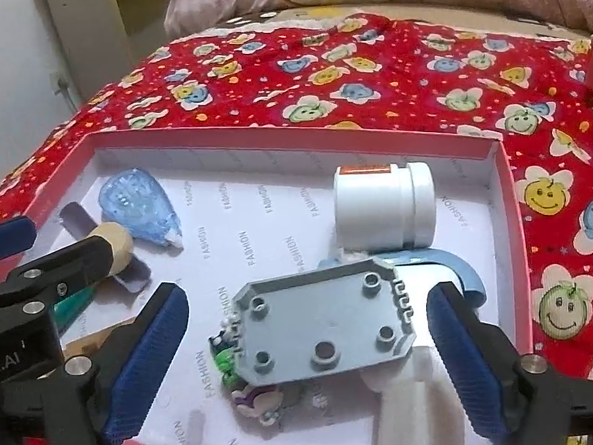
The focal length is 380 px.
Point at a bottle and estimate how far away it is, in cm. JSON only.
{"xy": [379, 206], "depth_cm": 15.9}
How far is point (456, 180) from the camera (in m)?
0.201
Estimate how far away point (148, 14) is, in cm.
155.9
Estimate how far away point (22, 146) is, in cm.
112.9
